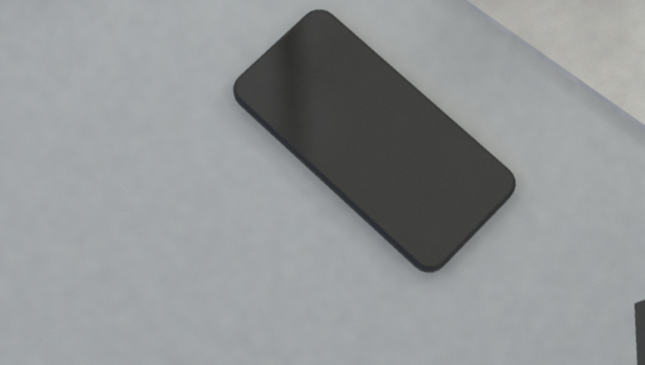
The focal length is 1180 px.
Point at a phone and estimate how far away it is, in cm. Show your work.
Location: (375, 140)
Edge pixels: (274, 45), (476, 231)
Size in the image = √((476 − 274)² + (231 − 45)²) = 275 px
True size ≈ 15.4 cm
Distance from the camera = focal length × true size / size in the image = 1180 × 15.4 / 275 = 66.1 cm
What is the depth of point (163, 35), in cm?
67.3
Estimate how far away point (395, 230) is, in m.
0.63
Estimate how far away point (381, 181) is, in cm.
63.8
